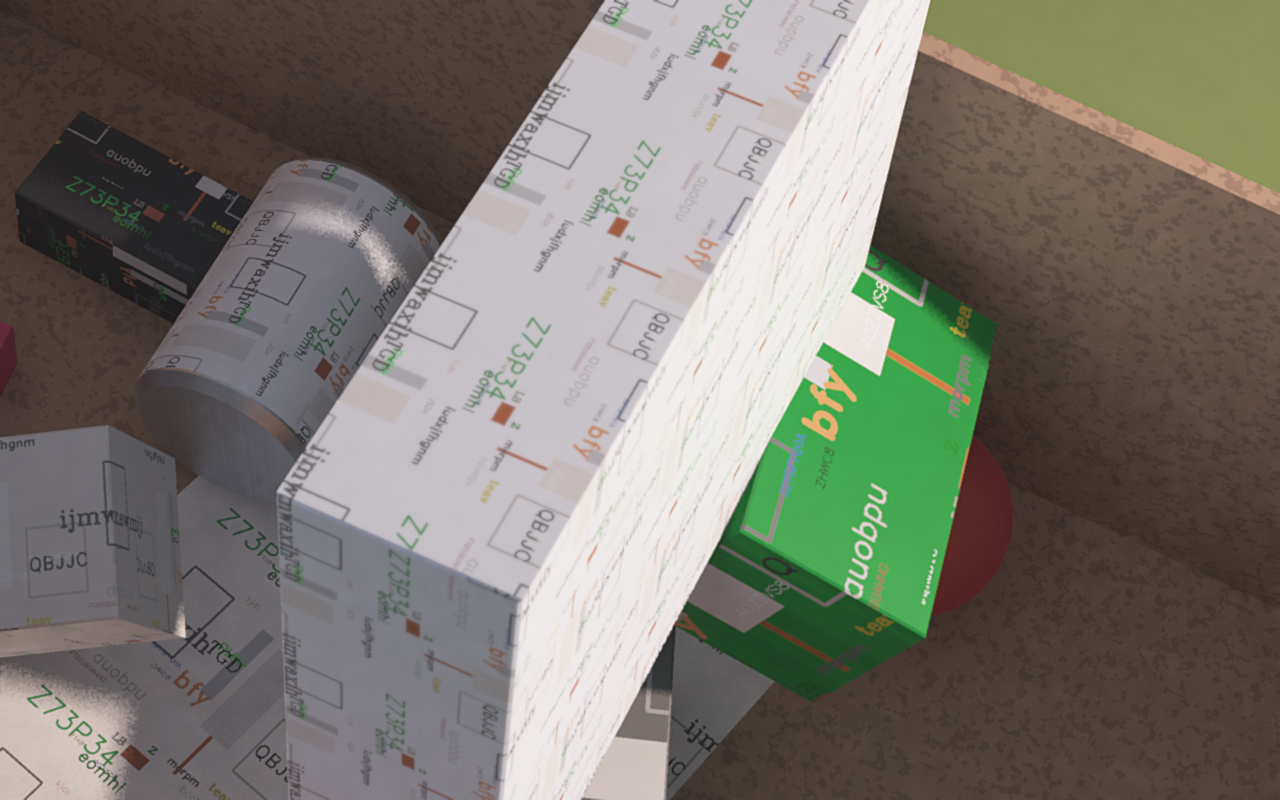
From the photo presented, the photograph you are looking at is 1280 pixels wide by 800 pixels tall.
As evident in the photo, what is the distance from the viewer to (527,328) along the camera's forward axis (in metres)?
0.615

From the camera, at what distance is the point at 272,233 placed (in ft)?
3.132

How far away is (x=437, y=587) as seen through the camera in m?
0.581

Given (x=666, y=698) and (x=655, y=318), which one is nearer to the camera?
(x=655, y=318)

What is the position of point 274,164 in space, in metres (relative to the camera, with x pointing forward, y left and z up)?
(1.052, 0.145, 0.093)

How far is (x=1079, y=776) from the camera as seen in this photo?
3.201 feet

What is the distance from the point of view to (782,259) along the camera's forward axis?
0.721 meters

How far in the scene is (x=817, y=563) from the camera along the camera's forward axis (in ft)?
2.714

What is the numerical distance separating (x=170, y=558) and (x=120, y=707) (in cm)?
7.9

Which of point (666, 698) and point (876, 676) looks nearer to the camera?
point (666, 698)

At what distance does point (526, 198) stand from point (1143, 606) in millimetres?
453

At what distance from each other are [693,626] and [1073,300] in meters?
0.180

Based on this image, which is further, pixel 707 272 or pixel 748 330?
pixel 748 330

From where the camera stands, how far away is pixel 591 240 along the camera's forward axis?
0.632 metres

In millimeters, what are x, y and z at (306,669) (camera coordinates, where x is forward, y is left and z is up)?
(637, 80, -65)

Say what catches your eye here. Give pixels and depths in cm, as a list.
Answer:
- can (283, 323): 93.3 cm

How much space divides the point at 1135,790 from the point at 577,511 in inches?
17.69

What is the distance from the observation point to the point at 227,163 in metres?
1.049
